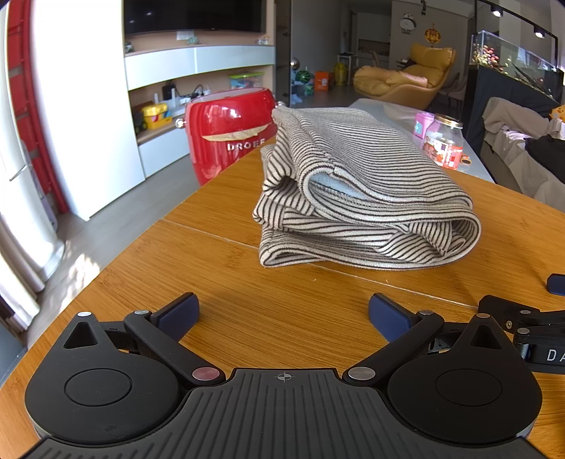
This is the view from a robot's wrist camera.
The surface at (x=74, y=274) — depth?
~0.823 m

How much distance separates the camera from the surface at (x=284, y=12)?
~2.097 m

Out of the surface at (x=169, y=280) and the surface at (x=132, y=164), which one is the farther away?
the surface at (x=132, y=164)

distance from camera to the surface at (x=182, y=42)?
~1.405 m

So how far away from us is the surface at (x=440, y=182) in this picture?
~0.174 m

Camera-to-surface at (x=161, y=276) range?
~0.175 m

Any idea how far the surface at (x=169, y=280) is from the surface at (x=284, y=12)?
~3.082 m

